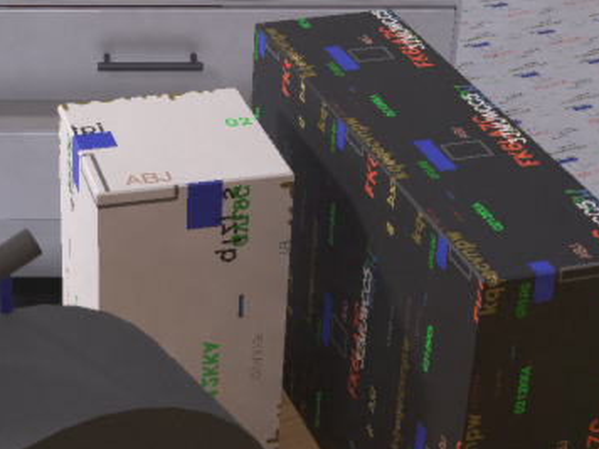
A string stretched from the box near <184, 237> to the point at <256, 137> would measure 5 cm.
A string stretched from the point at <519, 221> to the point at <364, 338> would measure 9 cm.
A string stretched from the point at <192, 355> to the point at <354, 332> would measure 6 cm.
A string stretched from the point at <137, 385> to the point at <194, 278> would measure 21 cm.
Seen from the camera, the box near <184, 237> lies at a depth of 55 cm.
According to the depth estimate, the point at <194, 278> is 56 cm from the camera.
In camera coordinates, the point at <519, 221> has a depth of 50 cm.
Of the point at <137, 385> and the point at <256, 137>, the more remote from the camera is the point at <256, 137>.
